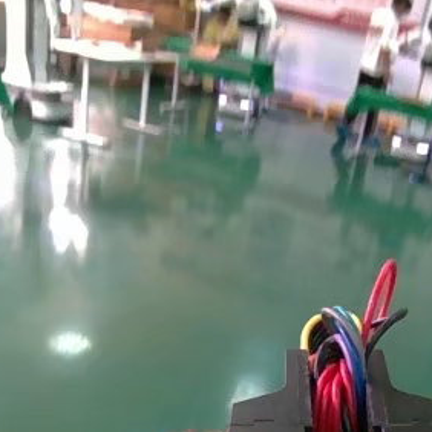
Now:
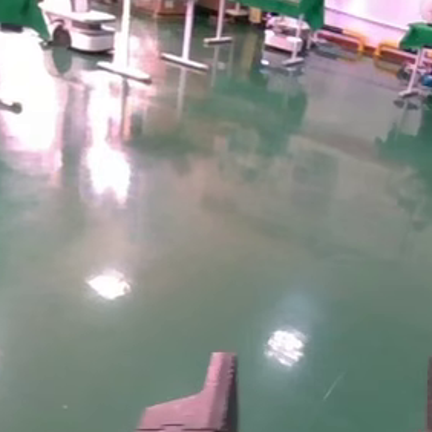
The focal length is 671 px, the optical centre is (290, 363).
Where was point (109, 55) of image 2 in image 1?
[69, 124]
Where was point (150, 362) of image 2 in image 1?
[120, 410]
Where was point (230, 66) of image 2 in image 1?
[185, 132]
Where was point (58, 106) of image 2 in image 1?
[19, 172]
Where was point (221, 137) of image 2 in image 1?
[179, 198]
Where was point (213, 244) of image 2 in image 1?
[176, 298]
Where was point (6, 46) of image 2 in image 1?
out of view
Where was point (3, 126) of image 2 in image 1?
out of view
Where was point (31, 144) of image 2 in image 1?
out of view
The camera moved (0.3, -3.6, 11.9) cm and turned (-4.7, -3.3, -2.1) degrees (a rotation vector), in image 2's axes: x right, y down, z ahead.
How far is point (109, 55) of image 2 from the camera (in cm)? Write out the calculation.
In image 1: (69, 124)
Lens distortion: small
Without the rotation = (69, 124) rotated by (4.7, 3.3, 2.1) degrees = (114, 57)
Shift in x = 114 - 109 = 5 px, too small to triangulate
Depth ≈ 459.6 cm
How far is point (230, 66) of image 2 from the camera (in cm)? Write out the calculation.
In image 1: (185, 132)
Lens distortion: small
Without the rotation = (185, 132) rotated by (4.7, 3.3, 2.1) degrees = (231, 67)
Shift in x = 231 - 230 = 1 px, too small to triangulate
Depth ≈ 489.4 cm
